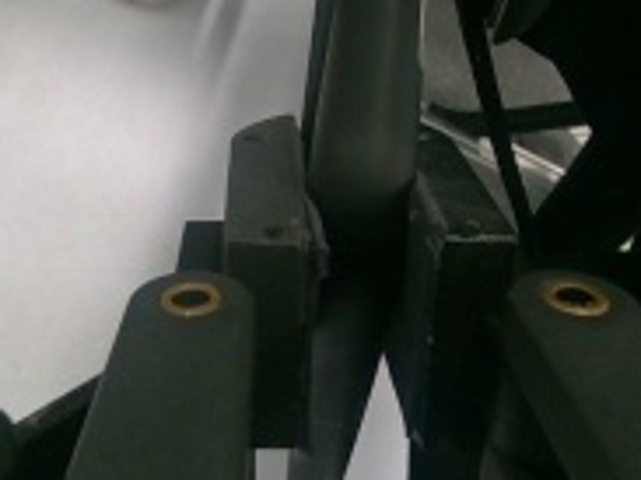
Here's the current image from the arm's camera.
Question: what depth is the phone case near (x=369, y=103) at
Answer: ~0.093 meters

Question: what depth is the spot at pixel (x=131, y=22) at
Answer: ~0.309 meters

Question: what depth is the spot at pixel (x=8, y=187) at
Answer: ~0.245 meters

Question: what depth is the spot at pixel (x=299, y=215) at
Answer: ~0.083 meters

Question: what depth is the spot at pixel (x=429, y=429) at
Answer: ~0.088 meters

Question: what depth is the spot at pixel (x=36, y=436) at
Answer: ~0.067 meters

